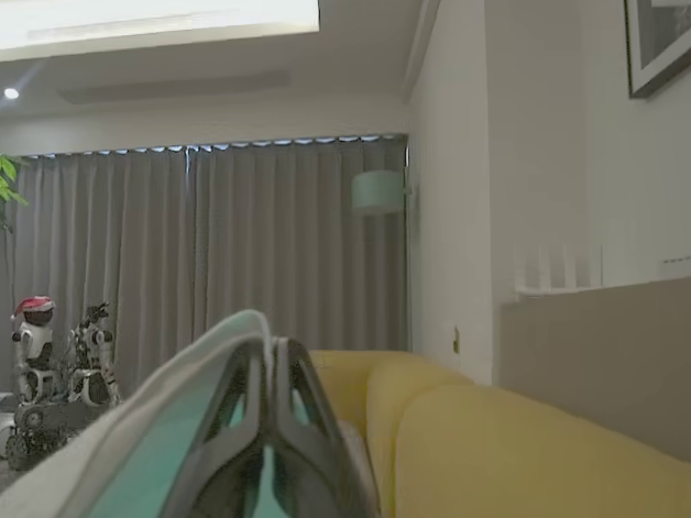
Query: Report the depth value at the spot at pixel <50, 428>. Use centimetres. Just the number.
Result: 287.1
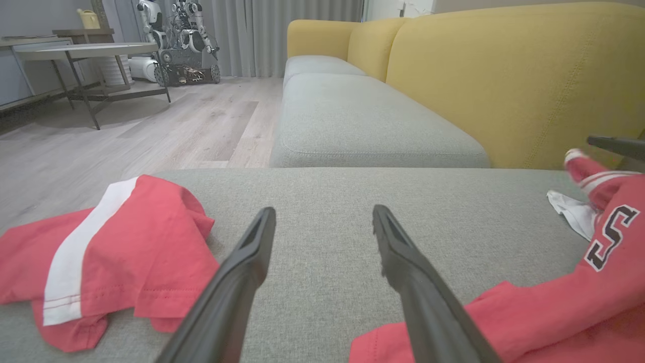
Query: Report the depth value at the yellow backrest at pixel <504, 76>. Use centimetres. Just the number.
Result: 62.4
